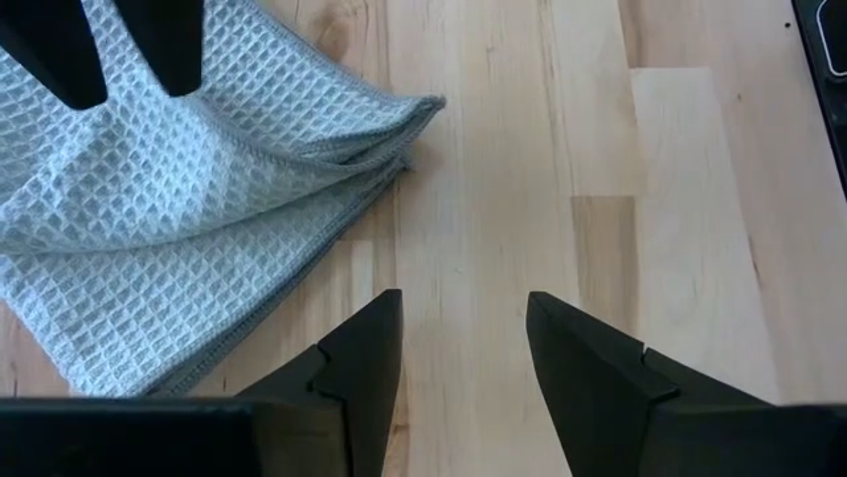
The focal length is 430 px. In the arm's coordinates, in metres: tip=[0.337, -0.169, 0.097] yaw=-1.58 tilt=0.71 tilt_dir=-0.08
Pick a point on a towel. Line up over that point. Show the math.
Towel: at (180, 199)
Going straight down, the gripper lands at: (440, 353)
Error right in the image ≈ -0.116 m
Error up in the image ≈ 0.064 m
Image right, in the arm's axes = (cos(yaw), sin(yaw)) = (cos(-1.58), sin(-1.58)) = (-0.009, -1.000)
Image up, in the arm's axes = (-sin(yaw), cos(yaw)) = (1.000, -0.009)
Move = error right × image right + error up × image up = -0.116 × (-0.009, -1.000) + 0.064 × (1.000, -0.009) = (0.065, 0.115) m
Target = tip + move = (0.337, -0.169) + (0.065, 0.115) = (0.402, -0.054) m
Length of the move = √(0.065² + 0.115²) = 0.132 m
Lined up already (within 0.02 m)? 0.132 ≥ 0.02, so no
